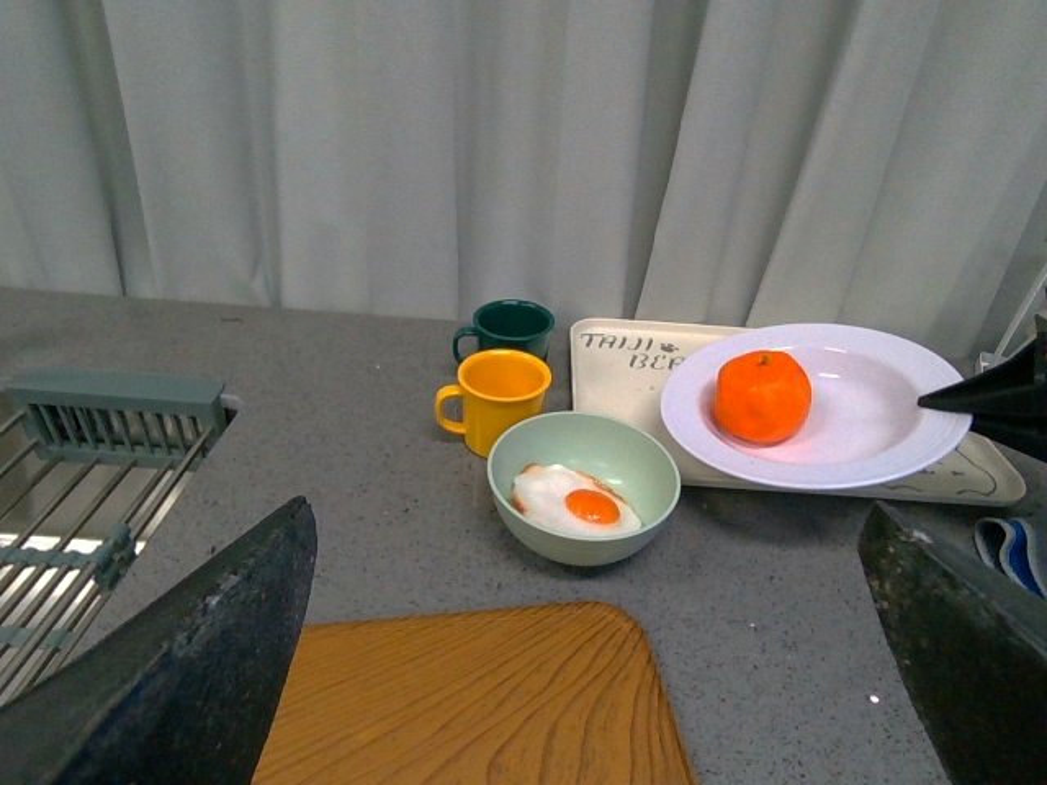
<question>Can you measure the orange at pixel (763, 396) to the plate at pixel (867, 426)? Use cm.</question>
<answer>8.0 cm</answer>
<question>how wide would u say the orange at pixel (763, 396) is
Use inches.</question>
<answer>2.7 in</answer>
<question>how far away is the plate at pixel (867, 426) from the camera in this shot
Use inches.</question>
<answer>18.3 in</answer>
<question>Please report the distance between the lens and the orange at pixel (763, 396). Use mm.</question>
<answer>462 mm</answer>
